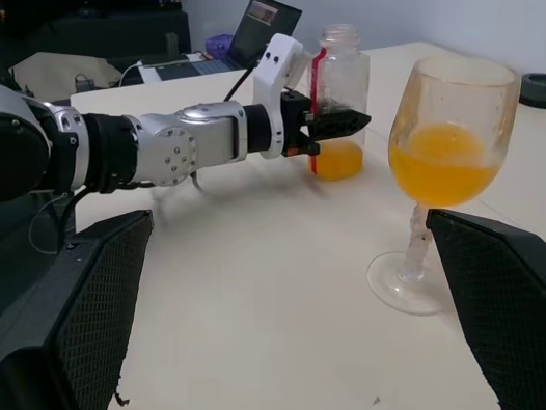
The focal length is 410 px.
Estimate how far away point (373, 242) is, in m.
0.365
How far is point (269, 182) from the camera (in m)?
0.449
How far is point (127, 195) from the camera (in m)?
0.435
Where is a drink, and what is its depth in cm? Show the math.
Pixel: (439, 168)
Edge pixels: (402, 188), (481, 143)
Apparent span = √((481 - 402)² + (188 - 143)²) = 91 px
Real span ≈ 4.9 cm
Depth = focal length × real span / apparent span = 410 × 4.9 / 91 = 22.1 cm
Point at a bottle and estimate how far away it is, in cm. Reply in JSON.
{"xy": [340, 70], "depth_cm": 38.8}
